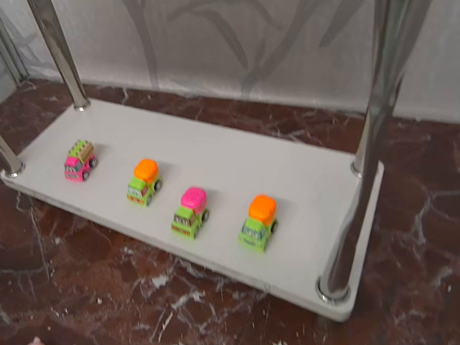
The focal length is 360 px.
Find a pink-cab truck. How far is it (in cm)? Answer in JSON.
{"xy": [80, 162], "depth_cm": 49.1}
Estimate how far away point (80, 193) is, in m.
0.485
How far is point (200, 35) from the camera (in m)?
0.671
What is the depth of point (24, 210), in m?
0.577
